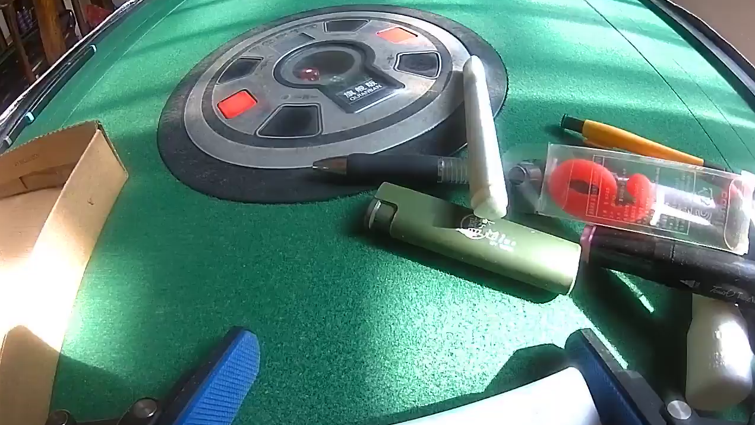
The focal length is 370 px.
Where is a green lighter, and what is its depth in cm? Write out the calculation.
Location: (511, 249)
Edge pixels: (370, 203), (577, 271)
Apparent span = sqrt((577 - 370)^2 + (271 - 203)^2) = 218 px
True span ≈ 7.8 cm
Depth = focal length * true span / apparent span = 370 * 7.8 / 218 = 13.2 cm
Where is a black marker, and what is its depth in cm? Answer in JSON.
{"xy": [716, 274], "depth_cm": 9.4}
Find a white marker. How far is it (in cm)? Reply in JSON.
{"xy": [488, 188], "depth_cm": 12.2}
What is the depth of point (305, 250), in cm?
13.6
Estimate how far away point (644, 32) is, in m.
0.29
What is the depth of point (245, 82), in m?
0.21
